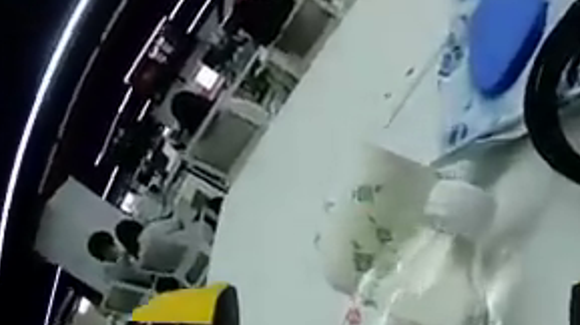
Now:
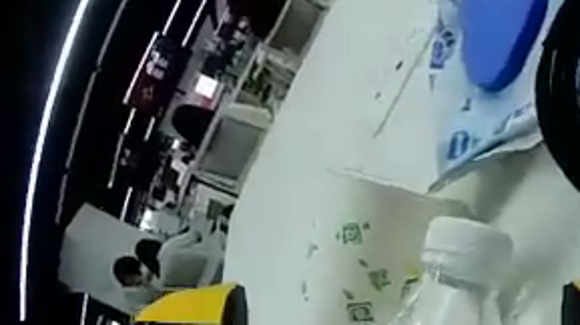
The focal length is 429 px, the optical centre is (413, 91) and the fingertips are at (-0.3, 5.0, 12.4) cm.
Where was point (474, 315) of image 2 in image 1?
[464, 263]
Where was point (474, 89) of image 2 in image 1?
[475, 93]
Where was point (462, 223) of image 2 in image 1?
[460, 185]
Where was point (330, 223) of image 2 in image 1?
[346, 184]
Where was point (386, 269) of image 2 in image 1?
[389, 228]
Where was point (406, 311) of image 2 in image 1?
[406, 254]
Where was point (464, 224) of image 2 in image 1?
[462, 186]
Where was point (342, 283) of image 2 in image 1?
[352, 235]
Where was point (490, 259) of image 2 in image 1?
[480, 216]
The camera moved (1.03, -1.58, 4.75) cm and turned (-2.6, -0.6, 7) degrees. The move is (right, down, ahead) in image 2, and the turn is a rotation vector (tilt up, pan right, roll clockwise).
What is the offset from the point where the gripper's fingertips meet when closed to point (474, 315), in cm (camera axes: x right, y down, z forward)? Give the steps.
In image 1: (464, 263)
Lens distortion: too large to triangulate
Depth ≈ 13.3 cm
Right of the camera ≈ 2.1 cm
Down from the camera ≈ 7.8 cm
Offset = (right, down, depth) - fingertips = (2.1, 7.8, 13.3) - (-0.3, 5.0, 12.4) = (2.4, 2.8, 0.9) cm
Between the fingers? no
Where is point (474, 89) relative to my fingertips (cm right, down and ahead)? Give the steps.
In image 1: (475, 93)
Lens distortion: small
With the camera's turn undone = (475, 93) rotated by (2.6, 0.6, -7) degrees = (478, 66)
Shift in y = 66 - 89 = -23 px
Pixels from centre = 66 - 91 = -25 px
Depth = (focal length × move down - pixels from centre × move ahead) / shift = (429 × (-1.58) - (-25) × 4.75) / (-23) = (-677.82 - (-118.75)) / (-23) = -559.07 / (-23) = 24.3 cm
Right of the camera = (x - centre x) × depth / focal length = (474 - 413) × 24.3 / 429 = 3.5 cm
Down from the camera = (y - centre y) × depth / focal length = (89 - 91) × 24.3 / 429 = -0.1 cm
Offset = (right, down, depth) - fingertips = (3.5, -0.1, 24.3) - (-0.3, 5.0, 12.4) = (3.8, -5.1, 11.9) cm
Between the fingers? no
